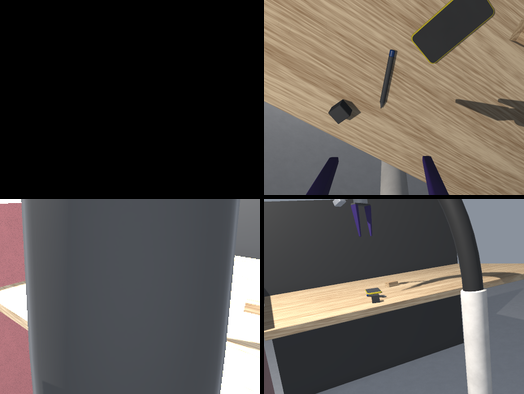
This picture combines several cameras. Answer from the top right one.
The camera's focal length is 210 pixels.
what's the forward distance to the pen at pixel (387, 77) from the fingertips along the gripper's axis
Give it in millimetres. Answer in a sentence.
Looking down the gripper's axis, the fingertips are behind the pen at pixel (387, 77) by 250 mm.
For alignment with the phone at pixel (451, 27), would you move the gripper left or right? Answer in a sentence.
To grasp the phone at pixel (451, 27), the jaws have to slide right.
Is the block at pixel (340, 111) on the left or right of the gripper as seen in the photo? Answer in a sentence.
Relative to the end effector, the block at pixel (340, 111) falls on the left.
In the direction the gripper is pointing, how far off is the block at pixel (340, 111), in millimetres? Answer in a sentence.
Along the gripper's pointing direction, the block at pixel (340, 111) lies ahead of the fingertips by 229 mm.
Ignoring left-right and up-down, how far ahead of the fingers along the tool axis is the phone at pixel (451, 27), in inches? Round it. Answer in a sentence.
The along-axis distance from the fingertips to the phone at pixel (451, 27) works out to 10 in.
